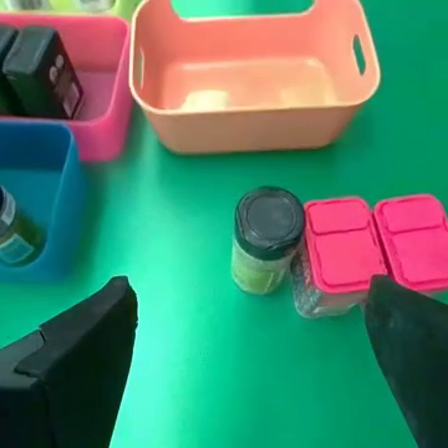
(1) Gripper aimed at the dark round jar located at (265, 237), within 2 cm?
Solution: nope
(2) What is the projected distance from the fingertips to the dark round jar located at (265, 237) along the approach direction (cm)? Digits only.
Solution: 13.5
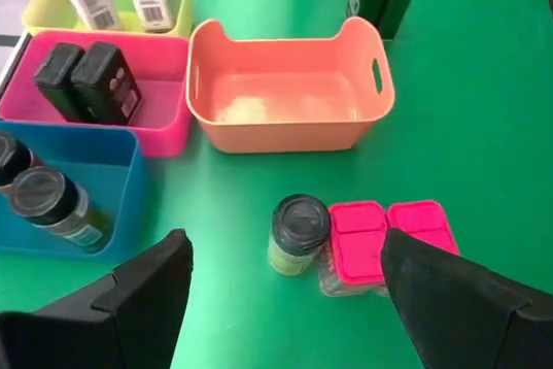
(3) What is the projected distance from the fingertips to the lone dark-lidded jar located at (299, 236) along the approach direction (cm)? Digits only.
Solution: 12.3
